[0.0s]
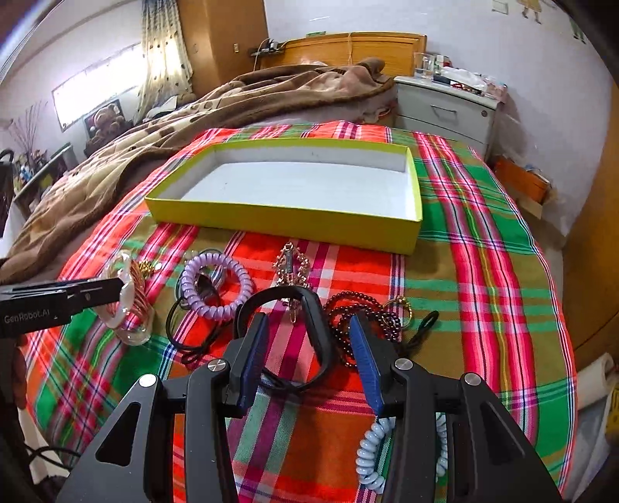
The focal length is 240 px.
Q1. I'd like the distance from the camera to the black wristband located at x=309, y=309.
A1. about 131 millimeters

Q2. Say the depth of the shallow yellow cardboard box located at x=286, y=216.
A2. about 178 millimeters

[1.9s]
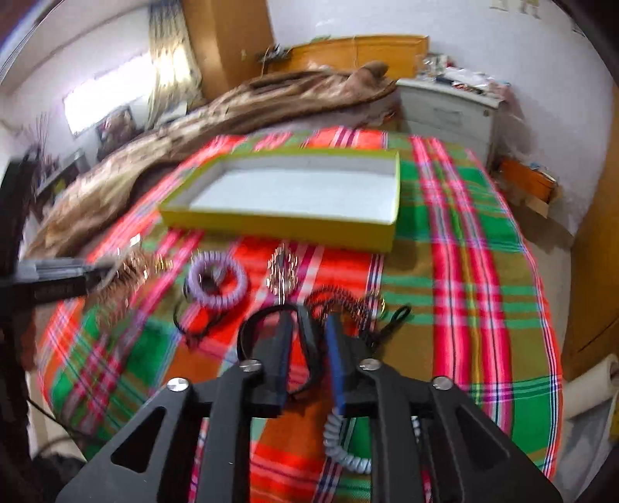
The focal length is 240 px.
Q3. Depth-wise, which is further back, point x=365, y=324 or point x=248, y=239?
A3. point x=248, y=239

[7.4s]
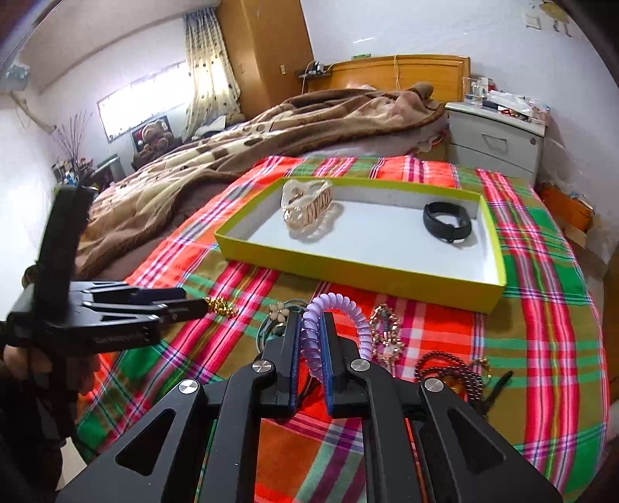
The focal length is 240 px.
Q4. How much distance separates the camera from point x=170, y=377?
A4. about 159 millimeters

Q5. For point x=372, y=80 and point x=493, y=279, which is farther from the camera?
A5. point x=372, y=80

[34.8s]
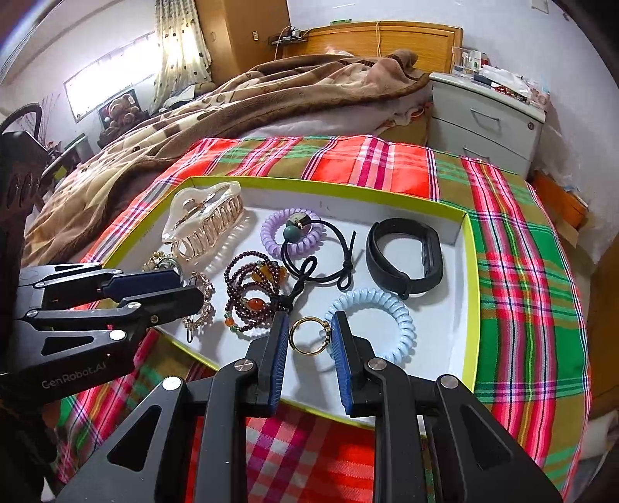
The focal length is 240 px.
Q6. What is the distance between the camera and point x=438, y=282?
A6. about 136 millimeters

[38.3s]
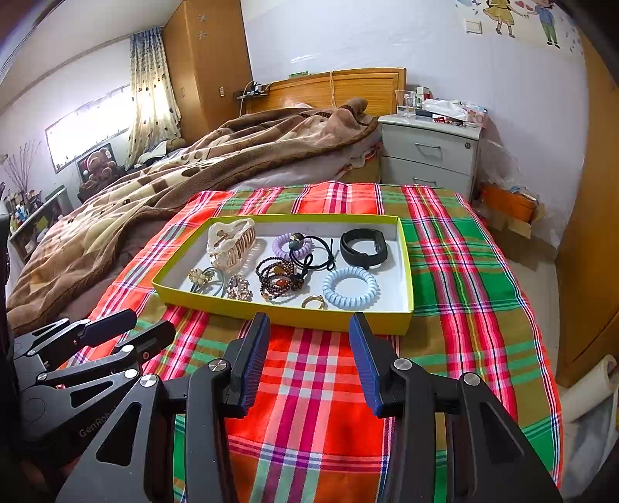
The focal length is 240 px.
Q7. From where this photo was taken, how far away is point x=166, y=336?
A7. about 140 millimeters

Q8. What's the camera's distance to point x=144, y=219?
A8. about 485 millimeters

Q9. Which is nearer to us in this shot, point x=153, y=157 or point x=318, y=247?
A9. point x=318, y=247

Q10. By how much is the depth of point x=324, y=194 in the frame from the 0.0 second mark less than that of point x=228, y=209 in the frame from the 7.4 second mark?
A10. 130 millimeters

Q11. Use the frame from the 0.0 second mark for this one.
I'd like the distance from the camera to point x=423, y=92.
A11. about 636 millimeters

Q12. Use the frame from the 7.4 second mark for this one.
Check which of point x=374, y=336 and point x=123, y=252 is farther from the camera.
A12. point x=123, y=252

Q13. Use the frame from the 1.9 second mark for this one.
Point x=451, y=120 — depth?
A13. about 638 millimeters

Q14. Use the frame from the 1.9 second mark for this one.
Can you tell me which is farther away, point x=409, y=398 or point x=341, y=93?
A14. point x=341, y=93

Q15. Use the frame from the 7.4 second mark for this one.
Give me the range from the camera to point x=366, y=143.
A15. about 618 millimeters

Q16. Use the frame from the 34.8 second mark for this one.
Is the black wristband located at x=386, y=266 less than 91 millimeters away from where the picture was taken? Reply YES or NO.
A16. NO

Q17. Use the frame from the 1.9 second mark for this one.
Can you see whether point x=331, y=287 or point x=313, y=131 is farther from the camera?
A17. point x=313, y=131

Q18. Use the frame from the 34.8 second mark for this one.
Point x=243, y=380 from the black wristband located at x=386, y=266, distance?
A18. about 108 millimeters

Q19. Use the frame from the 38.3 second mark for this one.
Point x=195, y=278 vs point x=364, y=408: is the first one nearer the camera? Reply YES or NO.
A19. NO

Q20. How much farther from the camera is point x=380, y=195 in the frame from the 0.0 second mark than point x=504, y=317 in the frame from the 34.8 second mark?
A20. 109 millimeters

